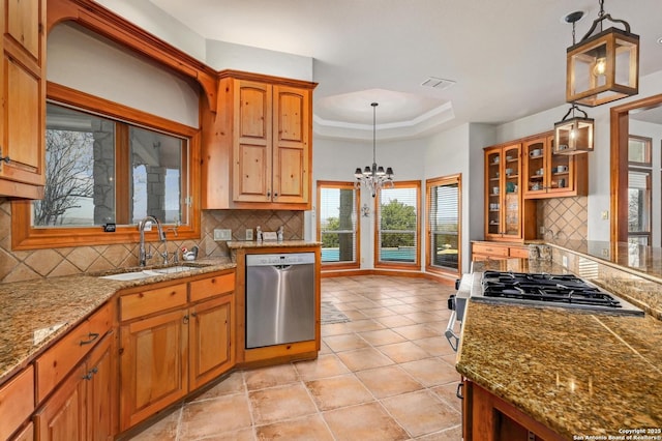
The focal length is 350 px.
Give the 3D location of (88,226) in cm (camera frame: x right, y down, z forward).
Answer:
(-172, 4, 251)

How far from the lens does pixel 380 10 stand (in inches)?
113

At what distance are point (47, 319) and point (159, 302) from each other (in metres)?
0.90

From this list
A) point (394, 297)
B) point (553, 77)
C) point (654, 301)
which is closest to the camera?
point (654, 301)

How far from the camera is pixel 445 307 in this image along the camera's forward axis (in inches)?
198

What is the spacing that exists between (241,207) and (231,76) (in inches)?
46.7

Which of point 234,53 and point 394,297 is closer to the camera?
point 234,53

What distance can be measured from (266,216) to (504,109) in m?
4.07

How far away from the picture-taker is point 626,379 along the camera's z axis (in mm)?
776

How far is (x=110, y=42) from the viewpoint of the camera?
261 centimetres

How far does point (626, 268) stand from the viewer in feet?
5.34

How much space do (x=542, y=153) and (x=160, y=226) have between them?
5.18 m

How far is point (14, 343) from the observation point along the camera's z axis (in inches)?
42.6

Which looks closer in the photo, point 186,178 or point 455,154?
point 186,178

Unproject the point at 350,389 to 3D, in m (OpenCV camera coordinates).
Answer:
(0.14, 1.27, 2.67)

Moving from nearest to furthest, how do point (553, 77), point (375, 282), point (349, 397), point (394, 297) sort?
point (349, 397) < point (553, 77) < point (394, 297) < point (375, 282)

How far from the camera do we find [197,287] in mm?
2484

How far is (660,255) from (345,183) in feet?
18.8

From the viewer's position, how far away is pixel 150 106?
2.91m

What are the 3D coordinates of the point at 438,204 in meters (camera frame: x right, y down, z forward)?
(2.14, -0.32, 7.11)

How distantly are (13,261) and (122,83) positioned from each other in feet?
4.78

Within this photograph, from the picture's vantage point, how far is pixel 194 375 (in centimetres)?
247

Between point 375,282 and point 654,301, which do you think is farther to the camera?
point 375,282
